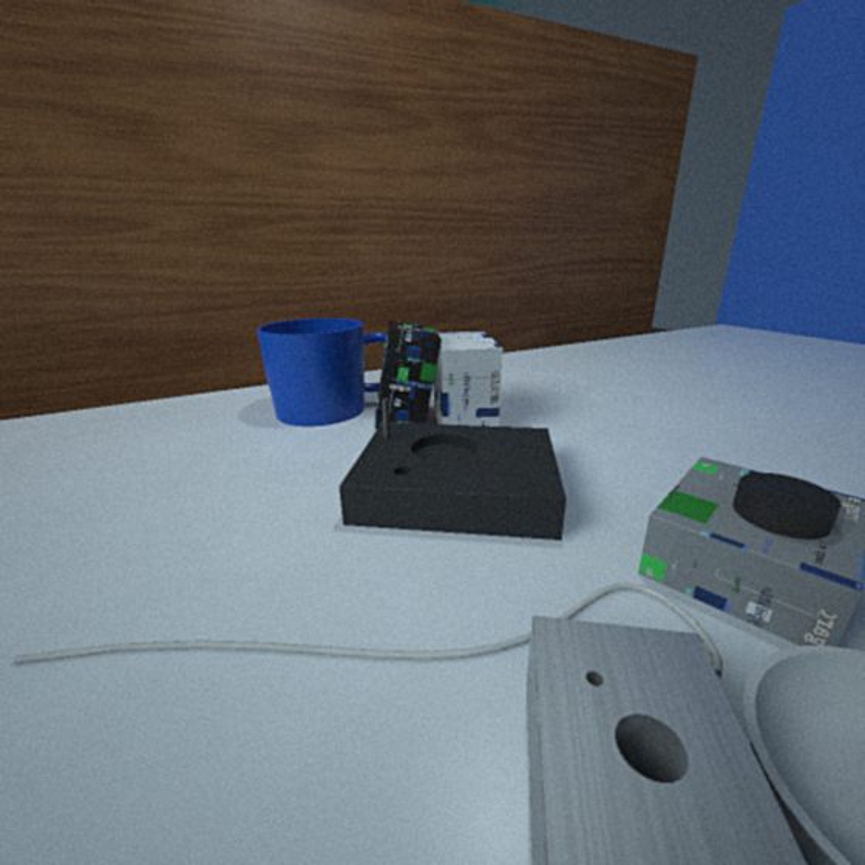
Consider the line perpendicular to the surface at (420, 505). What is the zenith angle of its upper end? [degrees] 90
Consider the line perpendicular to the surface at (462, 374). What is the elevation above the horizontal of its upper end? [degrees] 0
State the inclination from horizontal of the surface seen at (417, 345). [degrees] 89
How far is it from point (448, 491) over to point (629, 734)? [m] 0.143
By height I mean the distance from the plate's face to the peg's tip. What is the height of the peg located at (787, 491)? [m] 0.013
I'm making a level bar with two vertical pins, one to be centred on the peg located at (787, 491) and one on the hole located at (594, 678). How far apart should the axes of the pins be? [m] 0.143
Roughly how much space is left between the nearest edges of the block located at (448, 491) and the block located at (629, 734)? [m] 0.093
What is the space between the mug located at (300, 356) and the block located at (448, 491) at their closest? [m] 0.083
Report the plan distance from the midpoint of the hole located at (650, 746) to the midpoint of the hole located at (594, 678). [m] 0.021
